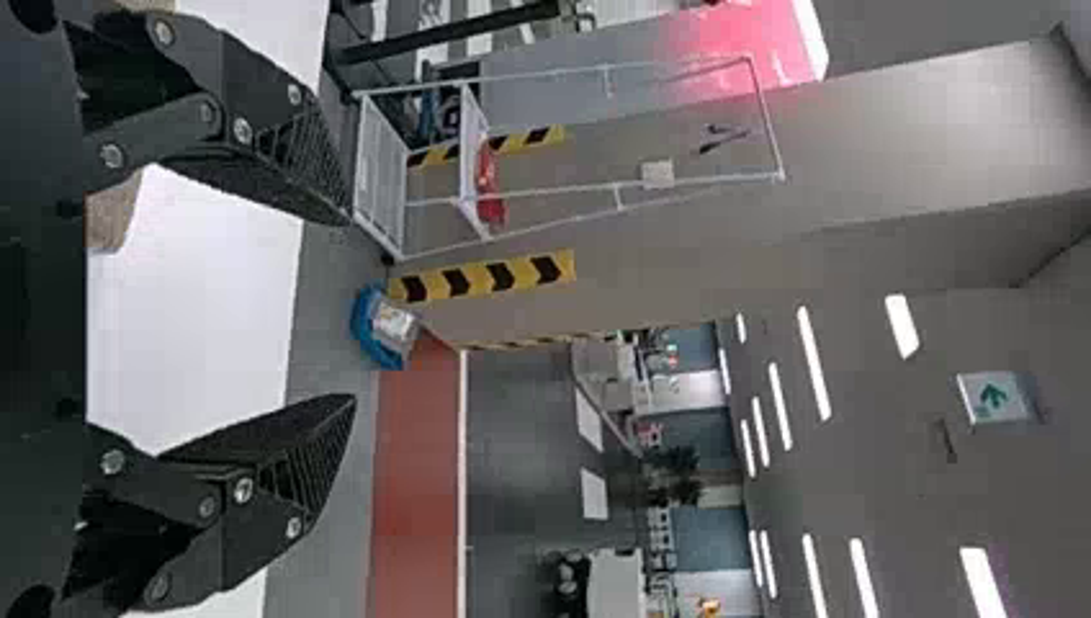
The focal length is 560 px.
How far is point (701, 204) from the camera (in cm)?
213.3
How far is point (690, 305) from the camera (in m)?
2.573
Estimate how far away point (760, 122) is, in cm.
219.0
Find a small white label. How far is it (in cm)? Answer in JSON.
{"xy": [994, 395], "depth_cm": 250.4}
